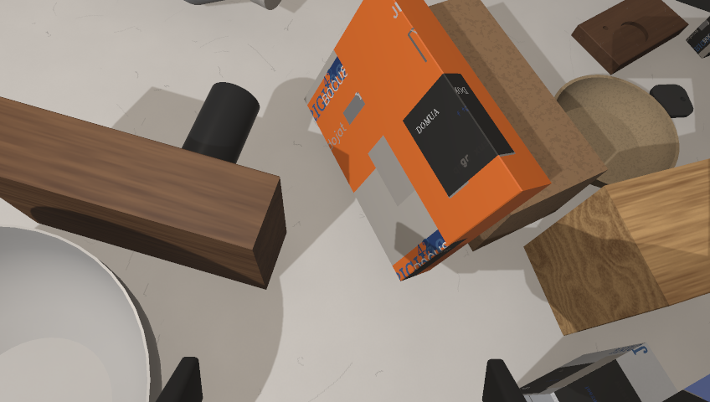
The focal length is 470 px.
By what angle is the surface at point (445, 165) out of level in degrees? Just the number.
63

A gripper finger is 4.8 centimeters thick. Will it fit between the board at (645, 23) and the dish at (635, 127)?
nope

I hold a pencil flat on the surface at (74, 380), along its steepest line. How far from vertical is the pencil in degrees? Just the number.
90

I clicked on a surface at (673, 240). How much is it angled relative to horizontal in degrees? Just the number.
0

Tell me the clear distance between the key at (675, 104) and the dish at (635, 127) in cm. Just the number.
1.3

